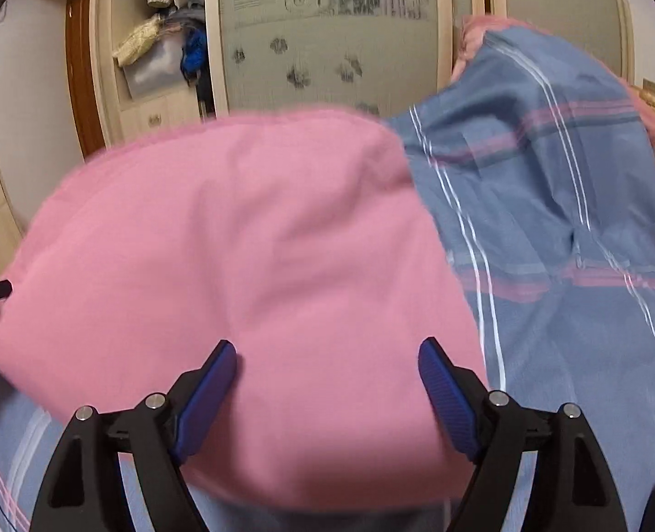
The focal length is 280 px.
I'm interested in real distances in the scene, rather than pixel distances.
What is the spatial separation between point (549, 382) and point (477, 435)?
0.151 metres

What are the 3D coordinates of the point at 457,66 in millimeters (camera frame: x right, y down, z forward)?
(387, -598, 616)

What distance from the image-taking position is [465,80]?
484 millimetres

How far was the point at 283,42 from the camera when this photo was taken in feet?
2.279

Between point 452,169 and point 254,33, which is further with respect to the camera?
point 254,33

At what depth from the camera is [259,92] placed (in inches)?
31.73

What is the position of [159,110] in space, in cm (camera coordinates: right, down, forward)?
(-68.5, -63.6, 86.3)

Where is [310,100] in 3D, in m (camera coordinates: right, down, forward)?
(-0.059, -0.556, 0.827)

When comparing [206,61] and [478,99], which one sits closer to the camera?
[478,99]

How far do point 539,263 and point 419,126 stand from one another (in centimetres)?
47.0

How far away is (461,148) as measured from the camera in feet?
1.483

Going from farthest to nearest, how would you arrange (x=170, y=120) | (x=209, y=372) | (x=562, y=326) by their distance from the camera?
(x=170, y=120)
(x=562, y=326)
(x=209, y=372)

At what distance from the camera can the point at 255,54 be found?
717 mm

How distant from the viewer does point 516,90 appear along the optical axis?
0.333 metres

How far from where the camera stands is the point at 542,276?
0.764 feet

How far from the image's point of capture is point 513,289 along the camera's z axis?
0.223 metres

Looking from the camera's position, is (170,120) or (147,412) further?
(170,120)

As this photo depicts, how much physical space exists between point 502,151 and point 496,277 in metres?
0.300

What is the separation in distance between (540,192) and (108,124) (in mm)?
1452

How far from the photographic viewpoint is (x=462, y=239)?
292mm

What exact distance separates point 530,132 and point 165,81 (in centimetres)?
121.0

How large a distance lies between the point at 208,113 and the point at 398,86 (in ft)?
2.301

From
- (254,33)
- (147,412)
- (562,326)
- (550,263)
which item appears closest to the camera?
(147,412)
